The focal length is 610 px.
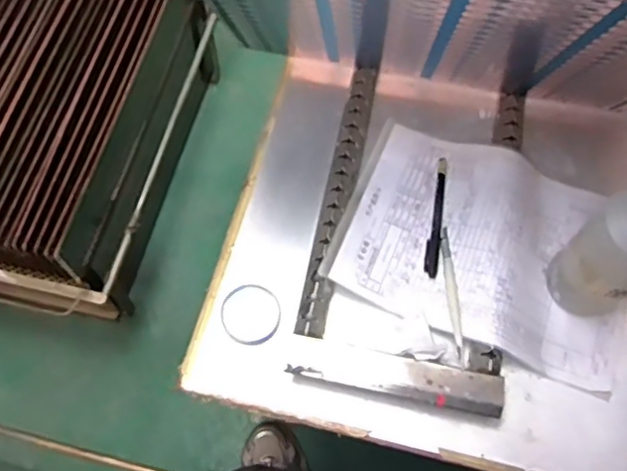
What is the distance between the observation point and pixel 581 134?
2.234 ft

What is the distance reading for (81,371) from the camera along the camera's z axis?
1060 mm

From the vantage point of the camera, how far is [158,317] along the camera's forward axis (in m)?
1.117

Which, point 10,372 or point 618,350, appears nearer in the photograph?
point 618,350

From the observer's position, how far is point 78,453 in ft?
2.789

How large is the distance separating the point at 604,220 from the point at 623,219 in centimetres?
1.4

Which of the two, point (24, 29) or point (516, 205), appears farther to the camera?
point (24, 29)

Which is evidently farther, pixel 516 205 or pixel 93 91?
pixel 93 91

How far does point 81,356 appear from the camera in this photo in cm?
107.5

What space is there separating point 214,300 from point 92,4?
24.24 inches

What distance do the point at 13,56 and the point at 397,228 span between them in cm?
68.7

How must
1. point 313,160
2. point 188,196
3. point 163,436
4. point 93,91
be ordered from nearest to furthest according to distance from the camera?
1. point 313,160
2. point 93,91
3. point 163,436
4. point 188,196

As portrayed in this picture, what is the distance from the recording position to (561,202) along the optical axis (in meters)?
0.649

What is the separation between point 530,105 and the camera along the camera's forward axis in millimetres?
695

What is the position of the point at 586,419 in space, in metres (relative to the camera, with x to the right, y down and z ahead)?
(0.253, 0.170, 0.564)

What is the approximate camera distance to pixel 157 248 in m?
1.170

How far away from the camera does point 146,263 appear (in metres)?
1.167

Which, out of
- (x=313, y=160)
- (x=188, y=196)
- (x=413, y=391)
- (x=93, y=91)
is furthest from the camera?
(x=188, y=196)

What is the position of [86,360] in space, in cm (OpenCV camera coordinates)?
(-39.9, 21.9, 107.3)

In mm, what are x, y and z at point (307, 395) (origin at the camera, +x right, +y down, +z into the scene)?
(-6, 149, 567)

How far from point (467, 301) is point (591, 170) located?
0.750 ft

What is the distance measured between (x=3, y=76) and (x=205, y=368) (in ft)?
2.058

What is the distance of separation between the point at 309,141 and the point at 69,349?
2.148 feet
